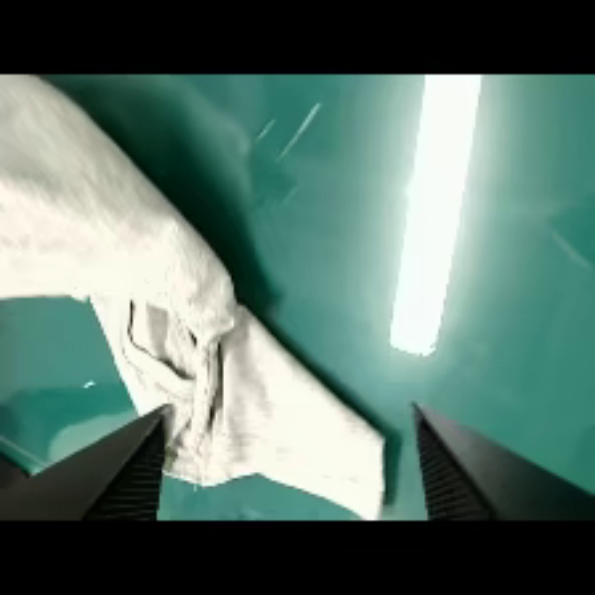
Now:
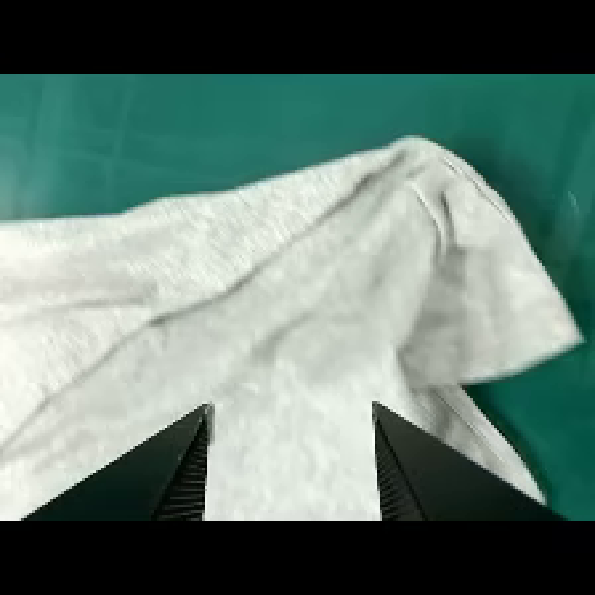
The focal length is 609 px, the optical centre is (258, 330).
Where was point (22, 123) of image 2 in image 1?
out of view
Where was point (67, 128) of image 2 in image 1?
out of view
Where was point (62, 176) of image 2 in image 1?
out of view
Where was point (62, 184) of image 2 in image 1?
out of view
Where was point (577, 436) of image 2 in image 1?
out of view
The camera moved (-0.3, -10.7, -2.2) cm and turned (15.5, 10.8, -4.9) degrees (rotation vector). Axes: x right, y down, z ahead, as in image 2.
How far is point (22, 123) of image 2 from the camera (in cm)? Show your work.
Match in image 1: out of view, so can't triangulate
Depth ~ 42.6 cm
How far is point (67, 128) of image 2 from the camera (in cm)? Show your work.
Match in image 1: out of view, so can't triangulate
Depth ~ 40.9 cm
